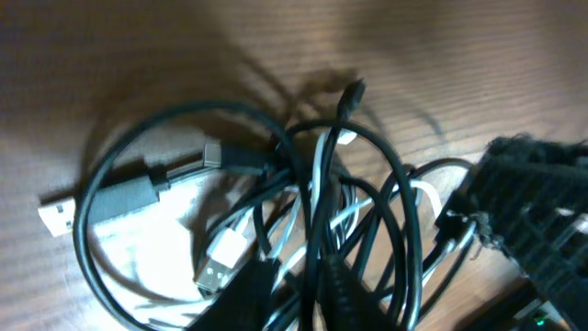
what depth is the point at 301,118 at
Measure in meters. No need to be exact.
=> 0.15 m.
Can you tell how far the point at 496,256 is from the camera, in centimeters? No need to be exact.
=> 31 cm.
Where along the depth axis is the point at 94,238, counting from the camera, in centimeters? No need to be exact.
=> 12 cm.
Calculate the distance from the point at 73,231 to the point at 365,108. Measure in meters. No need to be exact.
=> 0.15 m.
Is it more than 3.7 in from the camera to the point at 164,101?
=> Yes.
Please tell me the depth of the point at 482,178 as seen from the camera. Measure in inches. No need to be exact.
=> 3 in.
